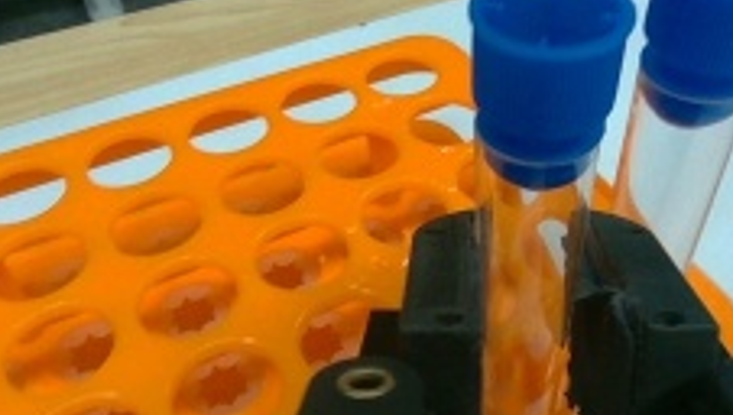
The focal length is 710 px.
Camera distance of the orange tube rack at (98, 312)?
The depth is 5.3 inches.
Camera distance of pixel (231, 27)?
The depth is 13.4 inches.
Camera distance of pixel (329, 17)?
The depth is 13.5 inches.
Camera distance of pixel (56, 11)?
The depth is 64.9 inches.
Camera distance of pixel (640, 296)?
The depth is 2.9 inches.
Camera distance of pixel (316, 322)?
The depth is 5.0 inches.
